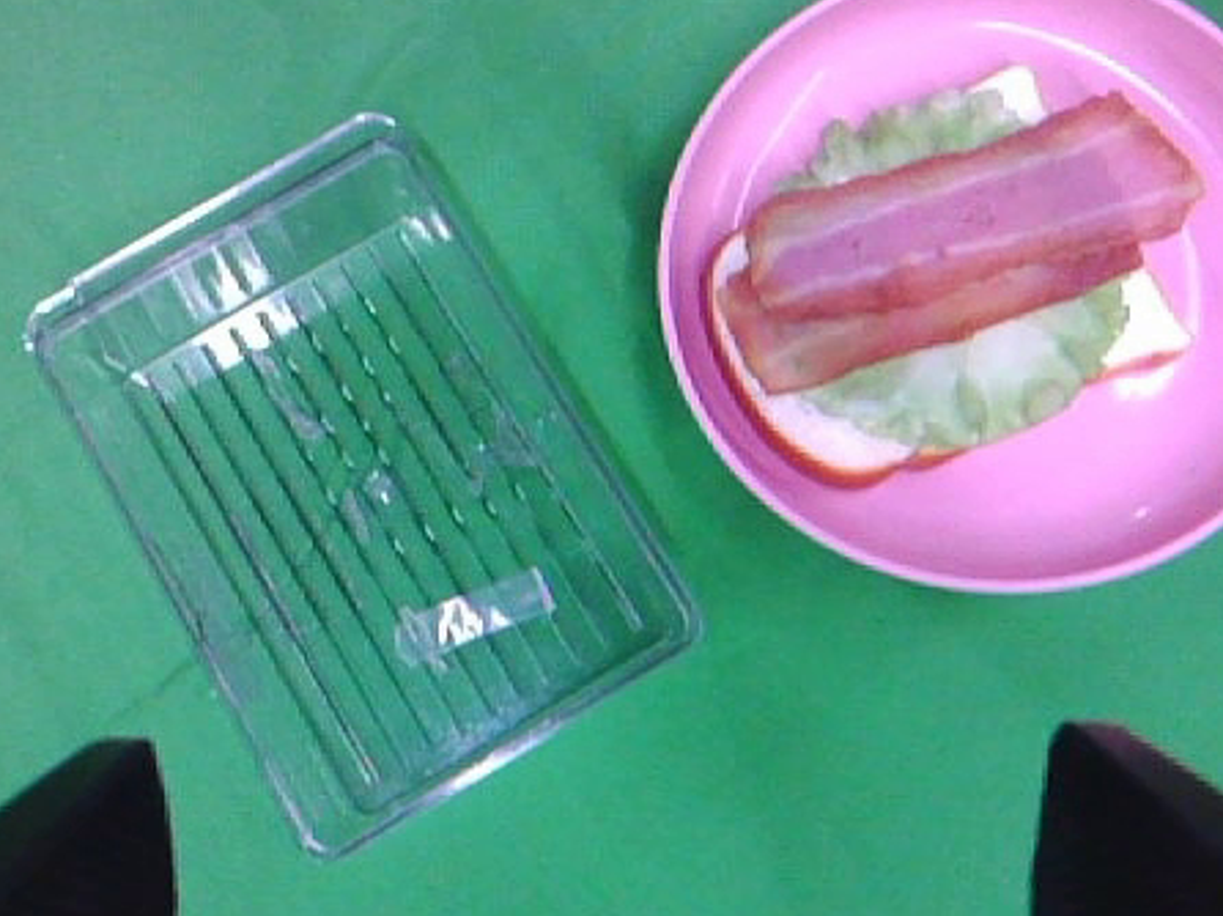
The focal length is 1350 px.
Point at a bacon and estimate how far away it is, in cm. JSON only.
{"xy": [1087, 182], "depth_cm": 41.7}
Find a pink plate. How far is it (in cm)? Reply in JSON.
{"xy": [1081, 503], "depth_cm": 43.3}
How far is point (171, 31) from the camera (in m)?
0.480
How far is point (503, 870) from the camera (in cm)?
42.9
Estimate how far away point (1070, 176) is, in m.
0.418
